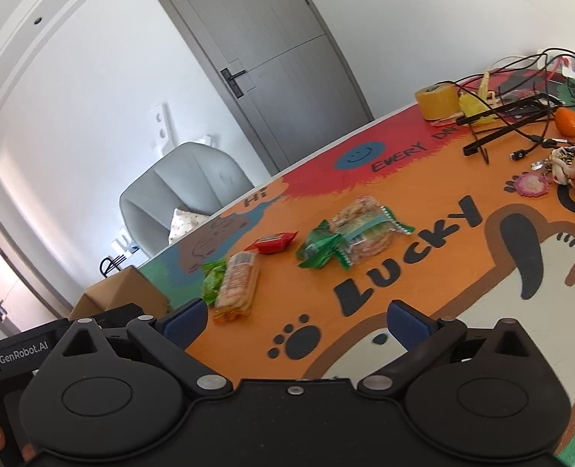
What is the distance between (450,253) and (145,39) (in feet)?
7.000

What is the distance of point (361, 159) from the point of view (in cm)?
45.4

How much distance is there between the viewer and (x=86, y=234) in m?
2.051

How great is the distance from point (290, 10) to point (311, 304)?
1.993m

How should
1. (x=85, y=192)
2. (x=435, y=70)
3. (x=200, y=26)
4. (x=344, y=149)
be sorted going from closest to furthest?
(x=344, y=149) → (x=435, y=70) → (x=200, y=26) → (x=85, y=192)

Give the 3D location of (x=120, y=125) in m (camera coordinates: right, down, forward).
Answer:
(-1.221, -0.781, 1.690)

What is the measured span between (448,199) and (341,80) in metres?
1.849

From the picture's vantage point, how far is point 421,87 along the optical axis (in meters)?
1.048

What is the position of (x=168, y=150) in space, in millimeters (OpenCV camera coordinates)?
(-820, -565, 1767)

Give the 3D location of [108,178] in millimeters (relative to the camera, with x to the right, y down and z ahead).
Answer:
(-1395, -426, 1862)

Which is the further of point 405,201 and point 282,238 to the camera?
point 282,238

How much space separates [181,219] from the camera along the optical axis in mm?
935

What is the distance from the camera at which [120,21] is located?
4.286 feet

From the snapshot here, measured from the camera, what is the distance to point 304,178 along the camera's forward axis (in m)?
0.515

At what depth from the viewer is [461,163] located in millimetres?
303

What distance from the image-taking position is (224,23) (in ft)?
4.835

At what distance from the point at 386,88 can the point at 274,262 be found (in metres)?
1.468

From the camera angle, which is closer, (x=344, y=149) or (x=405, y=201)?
(x=405, y=201)

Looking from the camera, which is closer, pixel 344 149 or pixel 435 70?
pixel 344 149

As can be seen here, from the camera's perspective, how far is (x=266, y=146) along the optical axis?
1945mm

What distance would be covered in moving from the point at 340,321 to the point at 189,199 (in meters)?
0.900

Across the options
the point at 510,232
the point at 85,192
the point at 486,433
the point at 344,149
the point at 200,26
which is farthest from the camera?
the point at 85,192

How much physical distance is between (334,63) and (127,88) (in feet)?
4.828
